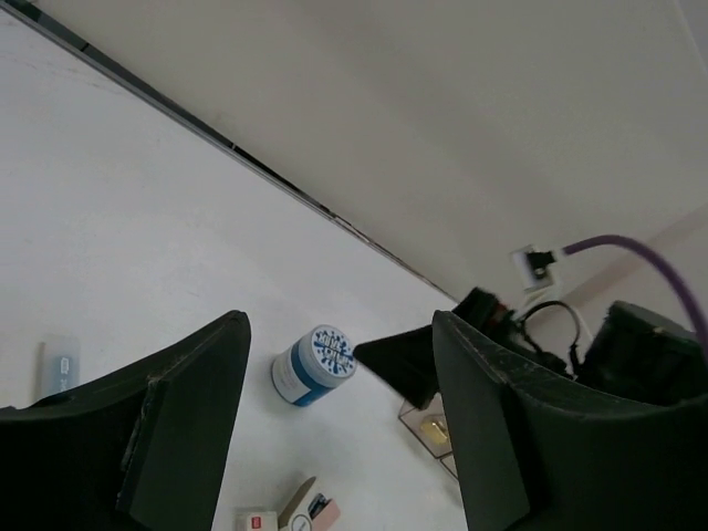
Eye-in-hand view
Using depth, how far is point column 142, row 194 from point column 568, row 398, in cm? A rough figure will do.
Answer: 51 centimeters or so.
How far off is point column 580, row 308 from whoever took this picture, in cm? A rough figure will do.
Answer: Looks like 96 centimeters.
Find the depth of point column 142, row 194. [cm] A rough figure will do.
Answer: Point column 142, row 194 sits about 49 centimeters away.
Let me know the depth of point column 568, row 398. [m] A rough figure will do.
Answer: I'd say 0.07 meters.
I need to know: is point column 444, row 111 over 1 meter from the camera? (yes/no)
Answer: no
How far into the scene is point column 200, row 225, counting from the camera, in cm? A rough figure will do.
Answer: Looks like 52 centimeters.
